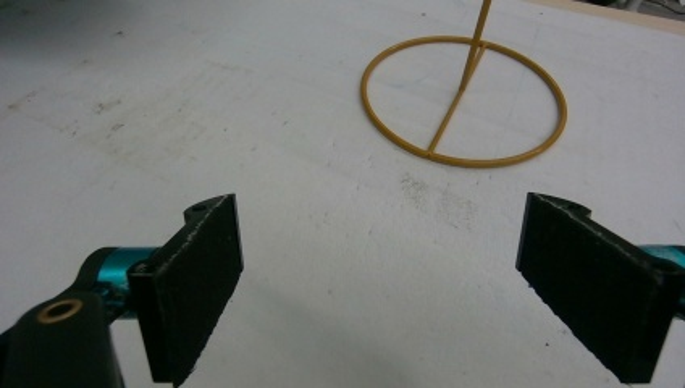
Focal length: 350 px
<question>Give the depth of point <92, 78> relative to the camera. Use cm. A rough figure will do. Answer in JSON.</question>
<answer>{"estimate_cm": 30}</answer>
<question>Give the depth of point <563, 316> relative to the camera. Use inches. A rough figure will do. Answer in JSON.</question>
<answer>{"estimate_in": 3}</answer>
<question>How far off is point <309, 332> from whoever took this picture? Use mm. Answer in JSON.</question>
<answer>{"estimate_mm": 174}</answer>
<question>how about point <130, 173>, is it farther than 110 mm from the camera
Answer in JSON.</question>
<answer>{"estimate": true}</answer>
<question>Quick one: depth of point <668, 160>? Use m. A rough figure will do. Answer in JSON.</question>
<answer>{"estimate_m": 0.24}</answer>
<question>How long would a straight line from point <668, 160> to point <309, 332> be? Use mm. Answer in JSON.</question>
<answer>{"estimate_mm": 265}</answer>
